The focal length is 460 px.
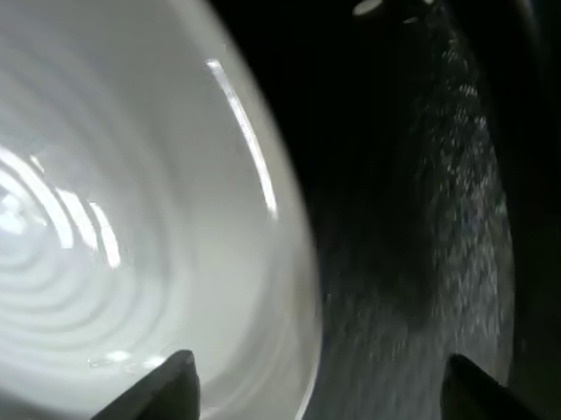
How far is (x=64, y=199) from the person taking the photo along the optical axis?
4.57 inches

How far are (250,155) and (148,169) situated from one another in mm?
26

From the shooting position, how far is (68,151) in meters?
0.110

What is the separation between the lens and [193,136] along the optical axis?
9.9cm

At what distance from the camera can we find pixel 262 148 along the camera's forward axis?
0.095m

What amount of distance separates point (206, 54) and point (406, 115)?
40 millimetres

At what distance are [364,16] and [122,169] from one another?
6.3 centimetres

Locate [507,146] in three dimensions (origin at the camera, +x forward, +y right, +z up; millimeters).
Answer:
(80, 41, 11)

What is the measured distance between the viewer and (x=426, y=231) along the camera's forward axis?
94 mm

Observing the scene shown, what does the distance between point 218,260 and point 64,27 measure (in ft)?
0.194

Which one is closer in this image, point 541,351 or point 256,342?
point 541,351

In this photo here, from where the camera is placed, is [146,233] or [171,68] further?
[146,233]

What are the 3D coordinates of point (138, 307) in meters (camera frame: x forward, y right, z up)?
(0.126, -0.038, -0.026)

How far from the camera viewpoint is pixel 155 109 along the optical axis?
0.099 m

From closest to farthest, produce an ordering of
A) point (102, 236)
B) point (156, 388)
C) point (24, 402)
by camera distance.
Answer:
point (156, 388) < point (102, 236) < point (24, 402)

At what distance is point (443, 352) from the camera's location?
4.21 inches

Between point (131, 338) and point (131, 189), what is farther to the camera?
point (131, 338)

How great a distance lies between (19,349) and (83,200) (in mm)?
65

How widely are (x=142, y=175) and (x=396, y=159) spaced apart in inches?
2.25

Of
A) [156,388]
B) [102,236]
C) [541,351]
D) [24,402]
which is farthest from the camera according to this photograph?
[24,402]

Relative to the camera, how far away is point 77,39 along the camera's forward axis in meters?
0.096

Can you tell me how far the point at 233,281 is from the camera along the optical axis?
113 millimetres

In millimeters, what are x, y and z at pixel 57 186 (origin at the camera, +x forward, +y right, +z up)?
(115, -54, 6)
